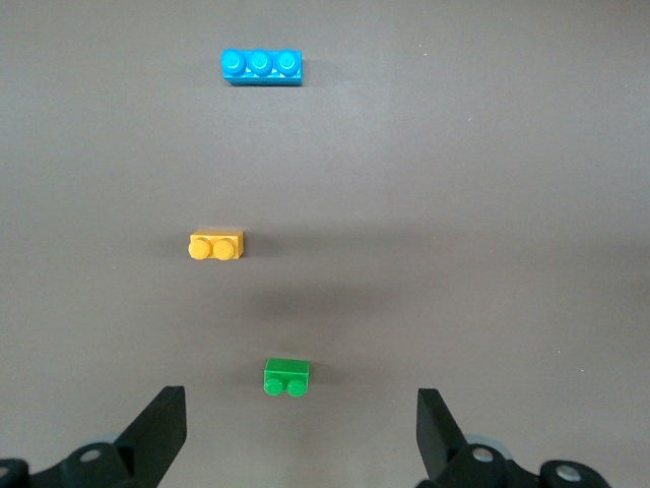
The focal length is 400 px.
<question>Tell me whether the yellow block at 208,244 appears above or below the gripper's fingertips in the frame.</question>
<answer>Above</answer>
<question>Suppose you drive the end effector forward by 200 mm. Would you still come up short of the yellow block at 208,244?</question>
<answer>Yes</answer>
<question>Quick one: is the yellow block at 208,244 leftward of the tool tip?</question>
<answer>Yes</answer>
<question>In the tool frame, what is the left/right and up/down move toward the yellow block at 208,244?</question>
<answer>Left 142 mm; up 37 mm</answer>
